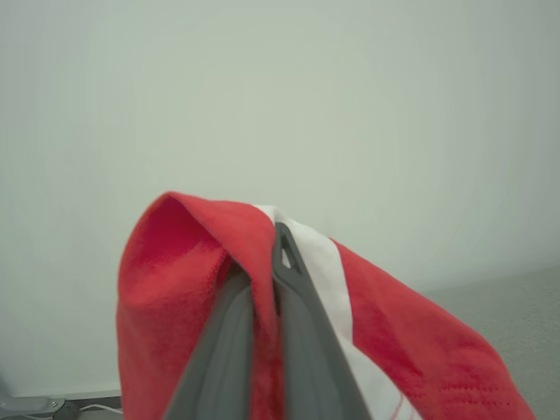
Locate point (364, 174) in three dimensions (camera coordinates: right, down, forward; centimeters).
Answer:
(15.1, -6.4, 53.1)

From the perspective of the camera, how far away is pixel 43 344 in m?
0.62

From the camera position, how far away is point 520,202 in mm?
554

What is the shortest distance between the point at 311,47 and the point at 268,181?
229mm

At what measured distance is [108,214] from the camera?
1.766ft

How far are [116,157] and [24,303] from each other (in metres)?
0.41

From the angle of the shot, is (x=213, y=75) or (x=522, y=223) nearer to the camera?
(x=213, y=75)

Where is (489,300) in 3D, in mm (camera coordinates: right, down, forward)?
(267, 115, 385)

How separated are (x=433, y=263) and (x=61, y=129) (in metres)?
0.74

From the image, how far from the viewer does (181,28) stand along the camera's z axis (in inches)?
17.50

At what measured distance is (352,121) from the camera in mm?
498

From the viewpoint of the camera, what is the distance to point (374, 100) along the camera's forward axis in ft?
1.60

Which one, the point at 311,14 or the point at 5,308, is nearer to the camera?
the point at 311,14

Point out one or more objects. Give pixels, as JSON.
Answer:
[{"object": "cloth", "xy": [175, 291]}]

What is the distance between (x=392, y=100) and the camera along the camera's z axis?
48.8cm

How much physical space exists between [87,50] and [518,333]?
0.71 meters

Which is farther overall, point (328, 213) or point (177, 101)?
point (328, 213)

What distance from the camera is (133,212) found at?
0.54 meters
